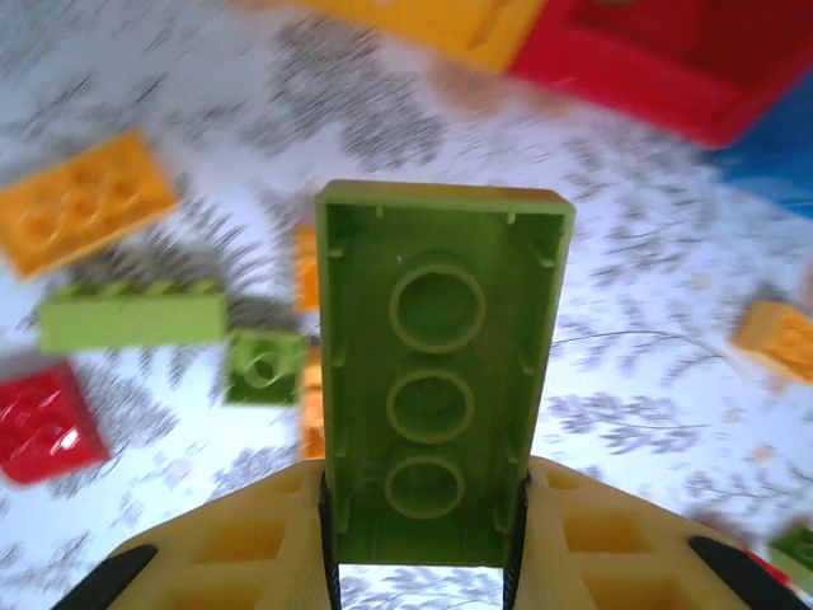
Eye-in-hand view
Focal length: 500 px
need width of the lime green brick near (120, 314)
Reply in plain English.
0.024 metres wide.
Camera distance of the lime green brick near (120, 314)? Reply in plain English.
0.183 metres or so.
